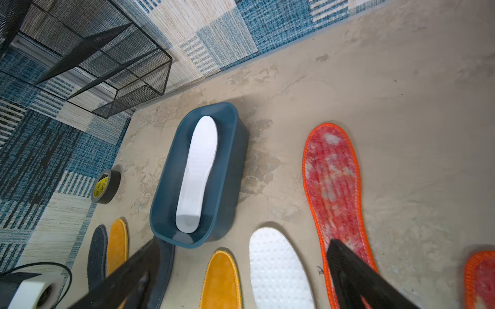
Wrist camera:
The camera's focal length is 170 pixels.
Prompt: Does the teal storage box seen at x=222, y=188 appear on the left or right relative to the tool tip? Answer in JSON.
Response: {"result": "left"}

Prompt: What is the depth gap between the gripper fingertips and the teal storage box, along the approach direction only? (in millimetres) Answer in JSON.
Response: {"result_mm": 155}

